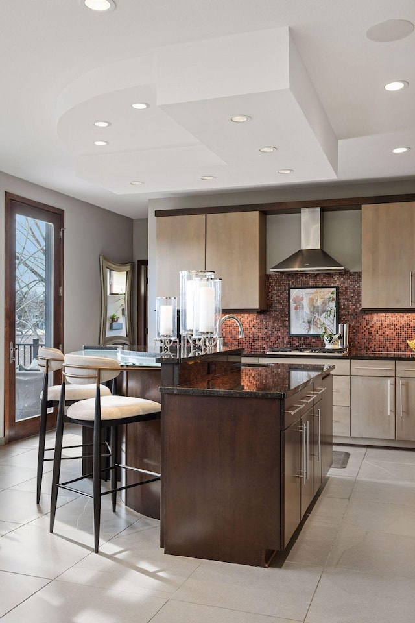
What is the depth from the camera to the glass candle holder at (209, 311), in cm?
353.9
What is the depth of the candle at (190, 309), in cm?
365.8
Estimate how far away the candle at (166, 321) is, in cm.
399.8
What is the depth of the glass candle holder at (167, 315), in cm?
400.4
